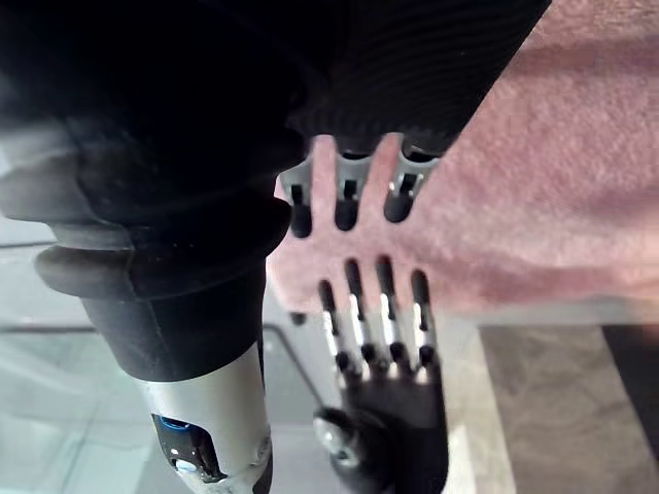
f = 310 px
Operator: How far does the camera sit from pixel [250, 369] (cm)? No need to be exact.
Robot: Roughly 9cm.
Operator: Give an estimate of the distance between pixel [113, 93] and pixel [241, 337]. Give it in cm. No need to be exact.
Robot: About 6cm.
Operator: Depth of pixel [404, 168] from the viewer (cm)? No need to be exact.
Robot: 14cm or so.
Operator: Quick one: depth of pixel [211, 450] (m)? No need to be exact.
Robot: Depth: 0.09m.
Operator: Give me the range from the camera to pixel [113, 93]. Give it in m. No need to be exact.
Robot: It's 0.04m away.
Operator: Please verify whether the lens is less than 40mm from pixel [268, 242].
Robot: Nope.
